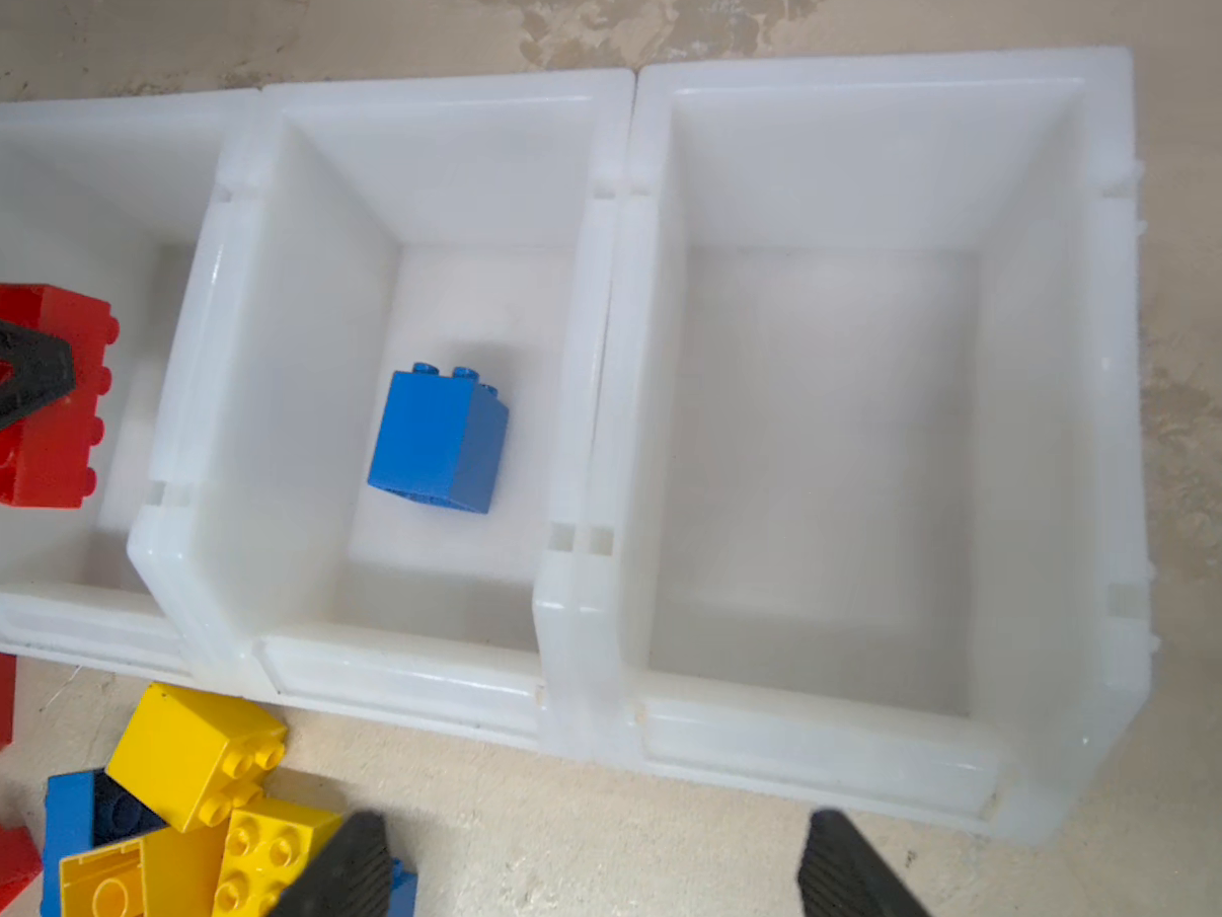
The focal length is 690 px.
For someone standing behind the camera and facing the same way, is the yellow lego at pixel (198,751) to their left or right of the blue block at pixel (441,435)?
left
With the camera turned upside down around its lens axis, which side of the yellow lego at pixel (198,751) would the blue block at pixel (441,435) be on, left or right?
left
